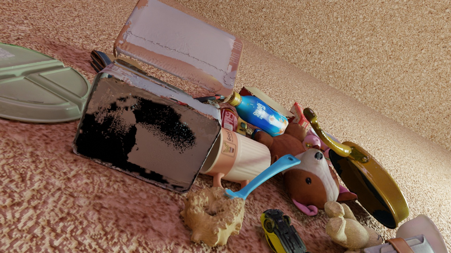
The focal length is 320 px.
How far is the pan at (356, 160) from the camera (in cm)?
62.8
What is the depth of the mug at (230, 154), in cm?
54.3
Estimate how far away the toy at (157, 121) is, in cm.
58.3
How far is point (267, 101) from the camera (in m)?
0.91
